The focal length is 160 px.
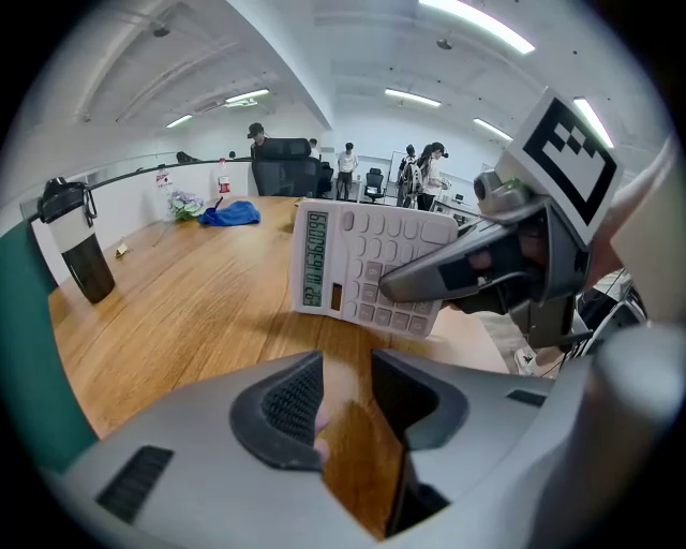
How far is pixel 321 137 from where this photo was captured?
339.9cm

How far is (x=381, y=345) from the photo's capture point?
0.498 ft

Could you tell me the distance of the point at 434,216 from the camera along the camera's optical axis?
110 millimetres

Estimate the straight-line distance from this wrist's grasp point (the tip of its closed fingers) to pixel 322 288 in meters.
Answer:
0.069

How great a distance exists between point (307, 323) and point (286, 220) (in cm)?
38.3

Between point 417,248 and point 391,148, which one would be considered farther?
point 391,148

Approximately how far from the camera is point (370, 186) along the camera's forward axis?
4.016 m

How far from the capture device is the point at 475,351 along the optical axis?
0.480 ft

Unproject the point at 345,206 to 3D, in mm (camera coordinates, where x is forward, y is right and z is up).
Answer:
(135, 2, 59)

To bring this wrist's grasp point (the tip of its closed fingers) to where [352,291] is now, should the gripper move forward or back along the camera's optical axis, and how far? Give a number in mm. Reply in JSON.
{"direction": "forward", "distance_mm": 41}

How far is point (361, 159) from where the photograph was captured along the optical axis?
12.212 ft

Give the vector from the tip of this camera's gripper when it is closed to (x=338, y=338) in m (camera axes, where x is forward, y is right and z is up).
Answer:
(0.045, -0.013, -0.011)

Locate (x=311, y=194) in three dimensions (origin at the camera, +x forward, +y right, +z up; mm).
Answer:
(1141, -241, 603)

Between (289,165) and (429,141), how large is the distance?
4459 millimetres

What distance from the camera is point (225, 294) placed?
0.182 m

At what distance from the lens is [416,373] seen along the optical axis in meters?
0.075

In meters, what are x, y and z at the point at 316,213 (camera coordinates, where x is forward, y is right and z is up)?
(0.142, -0.024, 0.055)

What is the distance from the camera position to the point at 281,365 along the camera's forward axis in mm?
85

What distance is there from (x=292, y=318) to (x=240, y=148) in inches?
213.47

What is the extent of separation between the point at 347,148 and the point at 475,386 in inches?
182.40

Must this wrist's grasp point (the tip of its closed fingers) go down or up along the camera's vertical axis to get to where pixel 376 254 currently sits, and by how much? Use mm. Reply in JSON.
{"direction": "up", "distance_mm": 70}

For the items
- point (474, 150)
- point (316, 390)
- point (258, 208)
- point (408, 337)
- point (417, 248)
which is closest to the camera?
point (316, 390)

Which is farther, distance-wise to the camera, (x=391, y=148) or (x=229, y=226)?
(x=391, y=148)

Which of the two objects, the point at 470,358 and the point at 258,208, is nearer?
the point at 470,358

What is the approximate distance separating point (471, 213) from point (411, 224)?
2.326m

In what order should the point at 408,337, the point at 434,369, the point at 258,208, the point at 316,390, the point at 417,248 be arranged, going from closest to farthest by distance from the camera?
the point at 434,369, the point at 316,390, the point at 417,248, the point at 408,337, the point at 258,208

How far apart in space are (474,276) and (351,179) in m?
4.346
